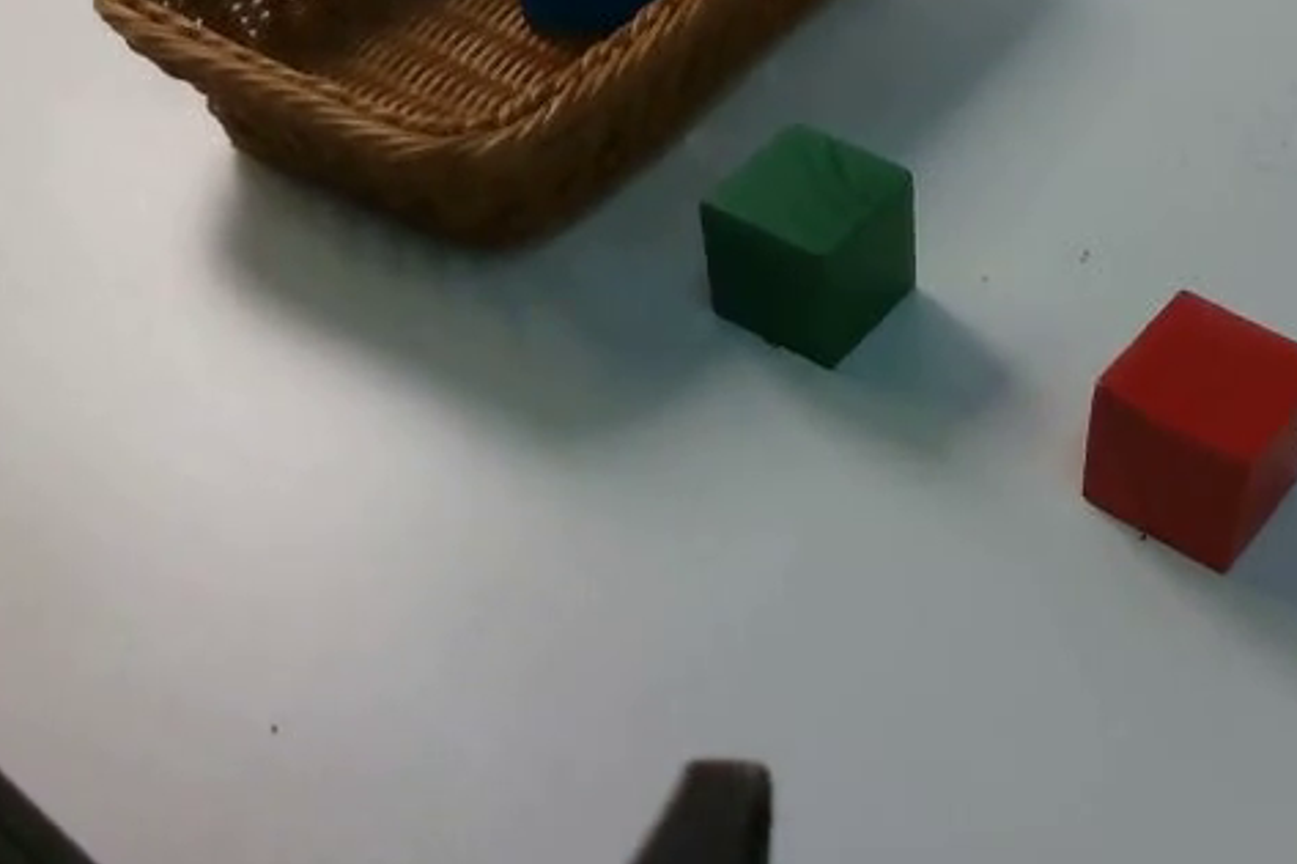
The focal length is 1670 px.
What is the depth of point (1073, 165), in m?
0.615
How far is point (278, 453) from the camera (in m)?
0.530
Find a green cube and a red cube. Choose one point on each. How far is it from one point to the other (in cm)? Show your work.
Green cube: pixel (813, 264), depth ≈ 51.4 cm
Red cube: pixel (1207, 407), depth ≈ 46.4 cm
Offset in the image plane ≈ 11.9 cm
Depth offset = 51.4 - 46.4 = 5.0 cm
Straight-line distance = √(offset in the image plane² + depth offset²) = √(11.9² + 5.0²) = 12.9 cm
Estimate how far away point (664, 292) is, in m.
0.576
